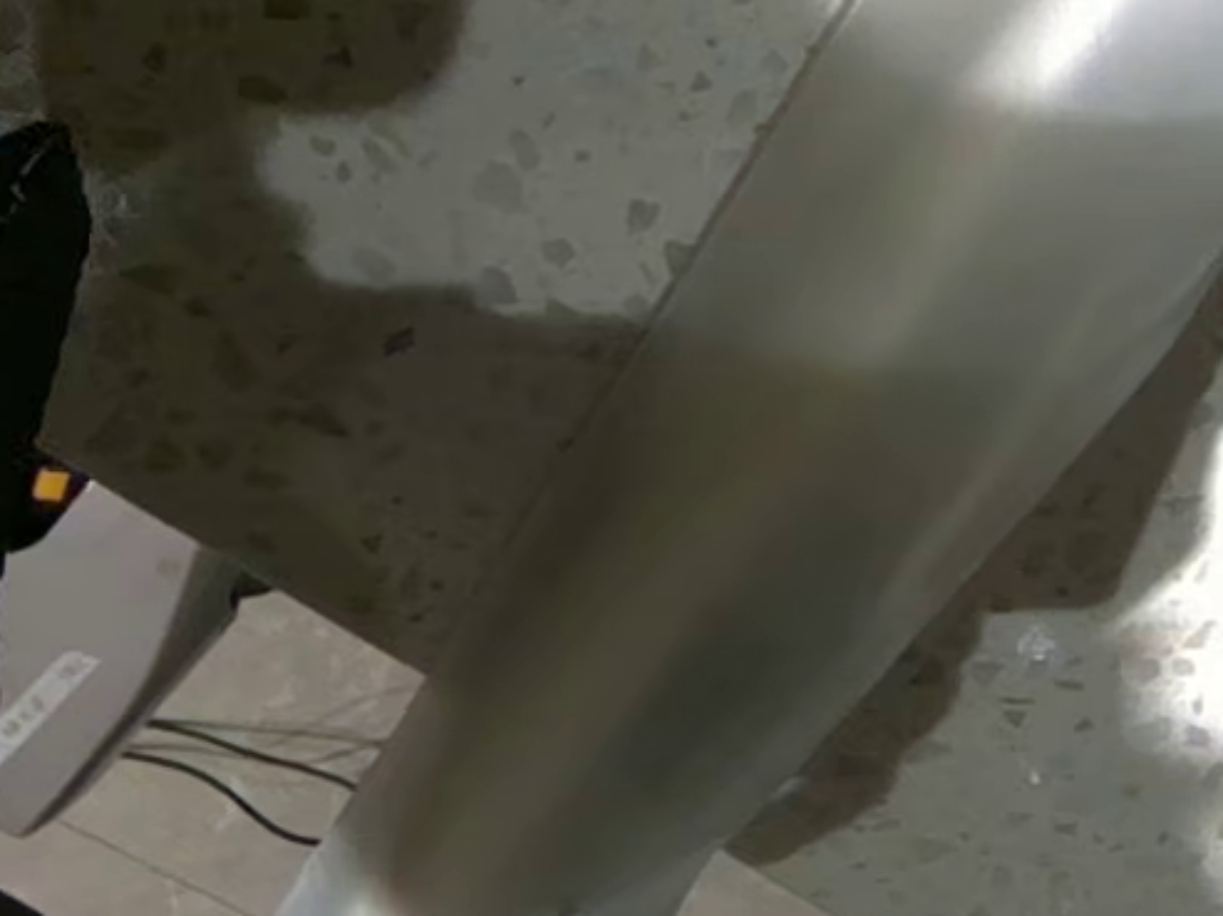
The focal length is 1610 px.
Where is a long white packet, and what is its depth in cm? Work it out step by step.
Pixel: (1000, 187)
Endpoints: (848, 13), (1208, 273)
Apparent span = √((1208 − 848)² + (273 − 13)²) = 444 px
True span ≈ 3.6 cm
Distance = focal length × true span ÷ apparent span = 1610 × 3.6 ÷ 444 = 13.1 cm
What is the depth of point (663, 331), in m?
0.140
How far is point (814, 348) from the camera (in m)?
0.131
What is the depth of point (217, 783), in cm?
128.6
